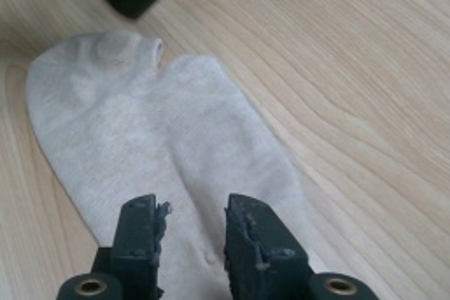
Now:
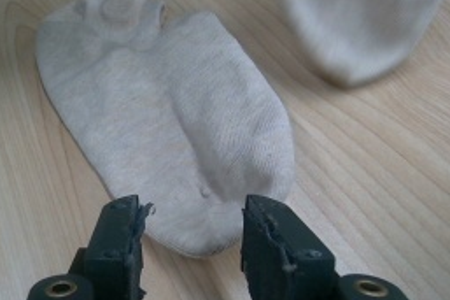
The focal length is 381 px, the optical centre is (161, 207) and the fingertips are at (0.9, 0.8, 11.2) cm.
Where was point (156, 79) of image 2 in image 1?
[154, 129]
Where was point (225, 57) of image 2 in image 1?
[227, 109]
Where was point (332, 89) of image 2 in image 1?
[343, 135]
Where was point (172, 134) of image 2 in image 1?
[172, 189]
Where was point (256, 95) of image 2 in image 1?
[263, 155]
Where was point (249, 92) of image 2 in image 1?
[255, 151]
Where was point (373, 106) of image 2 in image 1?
[389, 154]
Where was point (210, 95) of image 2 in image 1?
[213, 151]
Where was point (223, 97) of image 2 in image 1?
[227, 155]
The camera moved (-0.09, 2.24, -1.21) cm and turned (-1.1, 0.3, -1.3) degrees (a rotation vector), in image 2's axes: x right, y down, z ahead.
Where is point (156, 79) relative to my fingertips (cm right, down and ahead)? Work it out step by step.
Same point in image 1: (154, 129)
Lens distortion: small
Corrected for the turn = (154, 129) rotated by (1.1, -0.3, 1.3) degrees = (154, 121)
Disparity in y = 121 - 79 = 42 px
Pixels from centre = 121 - 207 = -86 px
Depth = (focal length * move down - pixels from centre * move ahead) / disparity = (381 * 2.24 - (-86) * (-1.21)) / 42 = (853.44 - 104.06) / 42 = 749.38 / 42 = 17.8 cm
Right of the camera = (x - centre x) * depth / focal length = (156 - 161) * 17.8 / 381 = -0.2 cm
Down from the camera = (y - centre y) * depth / focal length = (79 - 207) * 17.8 / 381 = -6.0 cm
Offset = (right, down, depth) - fingertips = (-0.2, -6.0, 17.8) - (0.9, 0.8, 11.2) = (-1.1, -6.8, 6.6) cm
Would the fingertips close on that exact spot? no
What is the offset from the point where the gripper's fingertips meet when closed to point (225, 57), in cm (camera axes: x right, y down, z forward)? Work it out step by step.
Same point in image 1: (227, 109)
Lens distortion: small
Corrected for the turn = (227, 109) rotated by (1.1, -0.3, 1.3) degrees = (228, 103)
Disparity in y = 103 - 57 = 46 px
Pixels from centre = 103 - 207 = -104 px
Depth = (focal length * move down - pixels from centre * move ahead) / disparity = (381 * 2.24 - (-104) * (-1.21)) / 46 = (853.44 - 125.84) / 46 = 727.6 / 46 = 15.8 cm
Right of the camera = (x - centre x) * depth / focal length = (225 - 161) * 15.8 / 381 = 2.7 cm
Down from the camera = (y - centre y) * depth / focal length = (57 - 207) * 15.8 / 381 = -6.2 cm
Offset = (right, down, depth) - fingertips = (2.7, -6.2, 15.8) - (0.9, 0.8, 11.2) = (1.8, -7.0, 4.6) cm
Would the fingertips close on that exact spot? no
